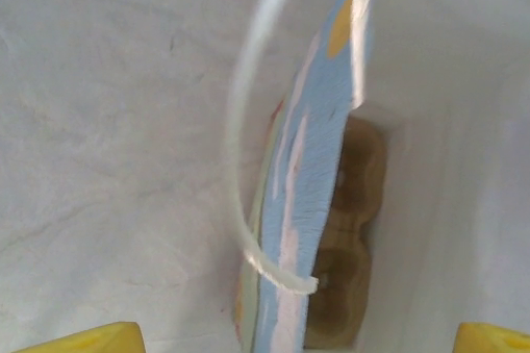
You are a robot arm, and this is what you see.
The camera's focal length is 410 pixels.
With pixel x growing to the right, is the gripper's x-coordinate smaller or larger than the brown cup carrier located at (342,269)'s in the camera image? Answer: Smaller.
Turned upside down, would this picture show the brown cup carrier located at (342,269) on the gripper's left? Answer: Yes.
